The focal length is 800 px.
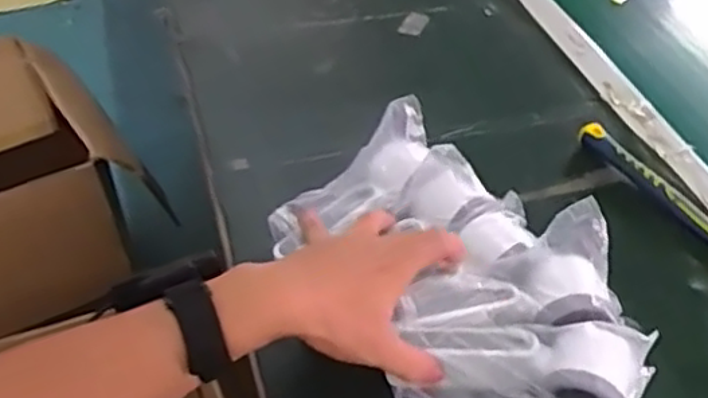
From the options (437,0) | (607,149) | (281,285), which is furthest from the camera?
(437,0)

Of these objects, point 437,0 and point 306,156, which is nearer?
point 306,156

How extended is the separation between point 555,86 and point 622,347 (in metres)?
0.398

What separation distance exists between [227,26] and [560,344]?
1.813 ft

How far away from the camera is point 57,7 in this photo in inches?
96.38

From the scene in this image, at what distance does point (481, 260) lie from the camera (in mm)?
571

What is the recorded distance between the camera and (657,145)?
751 mm

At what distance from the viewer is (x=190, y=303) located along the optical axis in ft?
1.576

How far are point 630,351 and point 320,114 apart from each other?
1.328 ft

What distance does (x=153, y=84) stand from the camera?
6.466ft

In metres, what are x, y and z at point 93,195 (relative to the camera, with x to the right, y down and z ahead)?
(-0.377, -0.004, 1.207)

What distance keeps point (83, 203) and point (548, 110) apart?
71.4cm

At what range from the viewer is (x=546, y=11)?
942mm

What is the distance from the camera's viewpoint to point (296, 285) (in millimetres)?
499

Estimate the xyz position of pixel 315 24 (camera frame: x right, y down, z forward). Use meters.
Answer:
(-0.043, -0.196, 0.919)

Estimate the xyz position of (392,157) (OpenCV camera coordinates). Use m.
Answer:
(0.032, -0.033, 0.648)

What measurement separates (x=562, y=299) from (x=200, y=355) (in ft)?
0.798

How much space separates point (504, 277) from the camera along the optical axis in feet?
1.844

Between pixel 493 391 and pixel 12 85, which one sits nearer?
pixel 493 391

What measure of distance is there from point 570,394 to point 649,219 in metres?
0.225

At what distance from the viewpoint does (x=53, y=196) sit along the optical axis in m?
1.185

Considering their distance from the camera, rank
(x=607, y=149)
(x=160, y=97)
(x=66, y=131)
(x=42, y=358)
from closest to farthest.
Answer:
(x=42, y=358) → (x=607, y=149) → (x=66, y=131) → (x=160, y=97)
